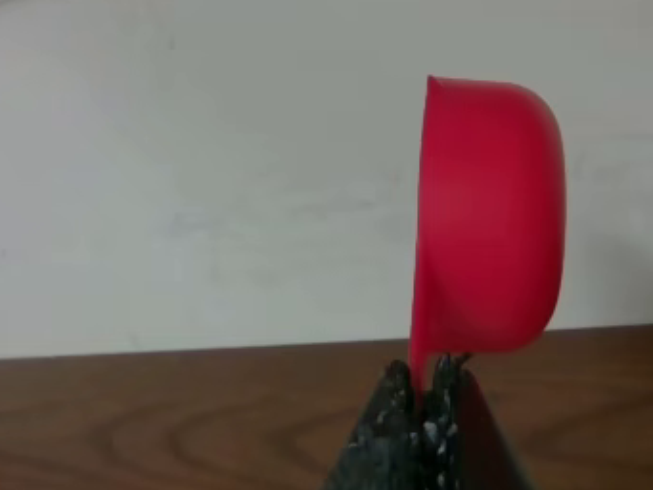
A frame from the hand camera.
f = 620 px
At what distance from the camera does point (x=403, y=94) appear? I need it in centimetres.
41.0 cm

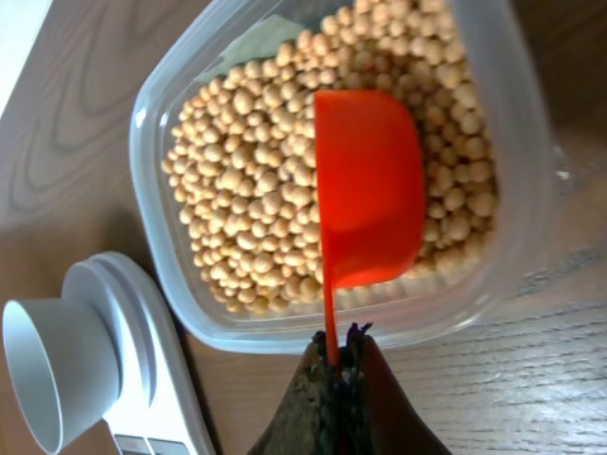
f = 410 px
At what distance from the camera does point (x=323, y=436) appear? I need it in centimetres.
6.1 cm

